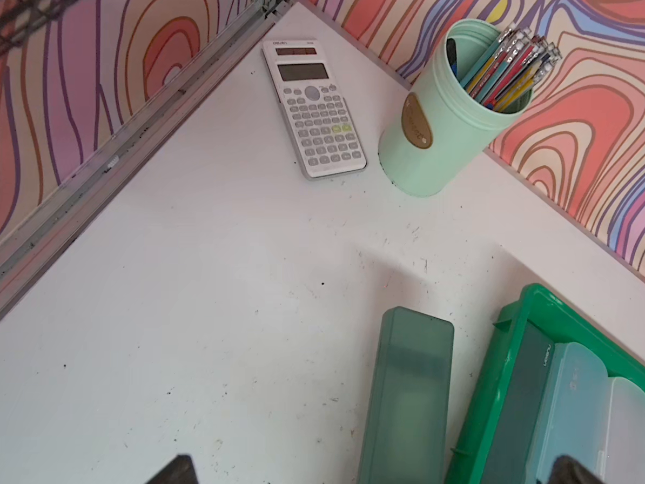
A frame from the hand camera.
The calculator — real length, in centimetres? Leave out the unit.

17.2

